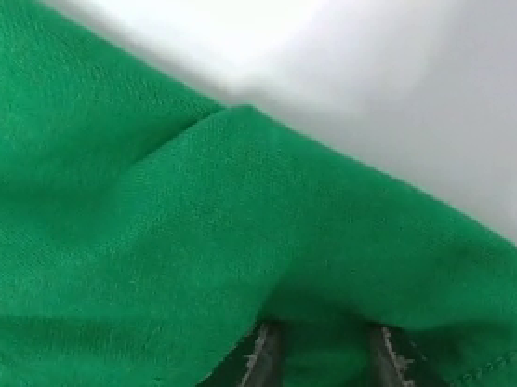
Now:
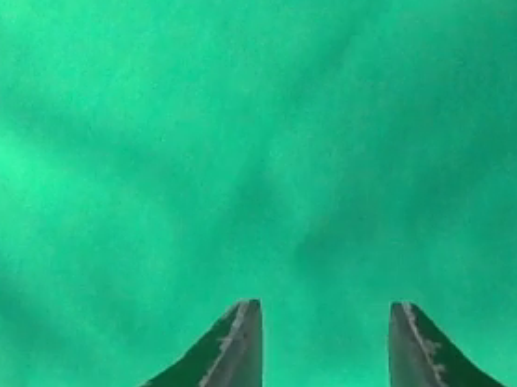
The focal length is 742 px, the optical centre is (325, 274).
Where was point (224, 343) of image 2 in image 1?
on the gripper
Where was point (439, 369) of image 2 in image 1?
on the gripper
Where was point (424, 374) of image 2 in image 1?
on the gripper
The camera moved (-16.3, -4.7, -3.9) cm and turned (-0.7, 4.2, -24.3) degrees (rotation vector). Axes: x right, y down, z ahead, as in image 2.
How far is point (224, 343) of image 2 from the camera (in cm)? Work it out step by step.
In image 1: it moves with the camera, so can't triangulate
Depth ≈ 11.9 cm
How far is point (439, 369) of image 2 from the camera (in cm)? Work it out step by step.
In image 1: it moves with the camera, so can't triangulate
Depth ≈ 10.6 cm
